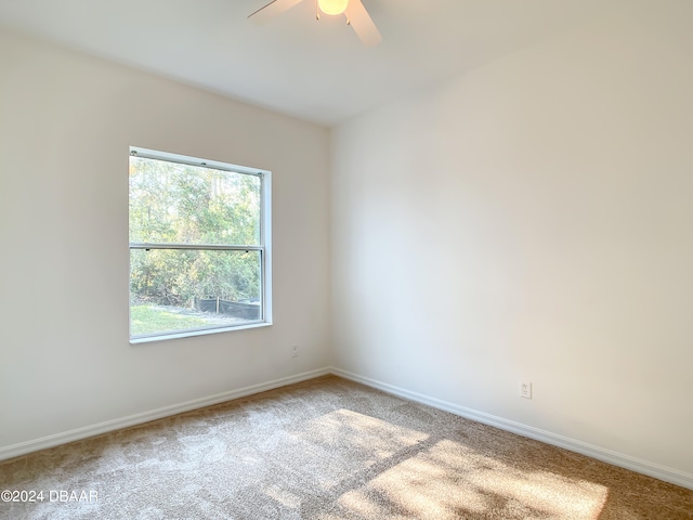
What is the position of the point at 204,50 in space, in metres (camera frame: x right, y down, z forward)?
(-0.98, -1.45, 2.63)

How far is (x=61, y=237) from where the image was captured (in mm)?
2582

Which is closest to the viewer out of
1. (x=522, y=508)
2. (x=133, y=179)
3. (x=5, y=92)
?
(x=522, y=508)

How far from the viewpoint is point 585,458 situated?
92.0 inches

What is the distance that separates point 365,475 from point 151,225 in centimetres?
241

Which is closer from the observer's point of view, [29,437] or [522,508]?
[522,508]

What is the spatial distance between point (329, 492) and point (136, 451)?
1331 millimetres

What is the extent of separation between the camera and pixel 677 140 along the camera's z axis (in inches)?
81.4

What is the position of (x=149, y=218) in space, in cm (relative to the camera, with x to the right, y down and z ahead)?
(-157, -33, 305)

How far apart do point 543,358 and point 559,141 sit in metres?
1.44

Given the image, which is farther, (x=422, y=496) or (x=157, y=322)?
(x=157, y=322)

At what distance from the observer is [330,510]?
6.12ft

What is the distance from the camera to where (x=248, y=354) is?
3537mm

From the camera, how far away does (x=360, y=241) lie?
386cm

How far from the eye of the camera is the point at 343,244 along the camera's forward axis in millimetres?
4047

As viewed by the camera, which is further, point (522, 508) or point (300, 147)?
point (300, 147)

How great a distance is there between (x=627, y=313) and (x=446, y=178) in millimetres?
1553

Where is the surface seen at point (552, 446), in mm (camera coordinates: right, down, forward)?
(1345, 1218, 2486)

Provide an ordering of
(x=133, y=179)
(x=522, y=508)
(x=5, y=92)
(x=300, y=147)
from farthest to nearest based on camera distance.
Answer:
(x=300, y=147)
(x=133, y=179)
(x=5, y=92)
(x=522, y=508)

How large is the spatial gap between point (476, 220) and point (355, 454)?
6.11 ft

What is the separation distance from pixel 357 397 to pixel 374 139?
242 centimetres

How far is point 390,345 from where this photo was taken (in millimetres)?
3564

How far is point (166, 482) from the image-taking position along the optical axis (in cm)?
211
